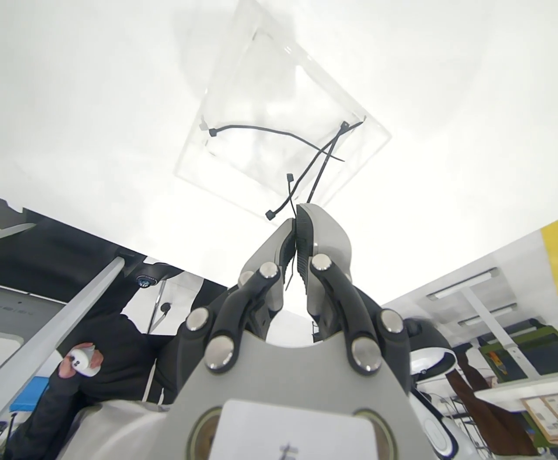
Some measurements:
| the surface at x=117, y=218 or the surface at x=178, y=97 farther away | The surface at x=117, y=218 |
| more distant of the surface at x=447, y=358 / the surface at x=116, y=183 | The surface at x=447, y=358 |
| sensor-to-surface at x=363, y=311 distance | 6.8 cm |
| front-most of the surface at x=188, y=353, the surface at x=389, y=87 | The surface at x=188, y=353 |
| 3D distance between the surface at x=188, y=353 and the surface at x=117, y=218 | 18.9 cm |
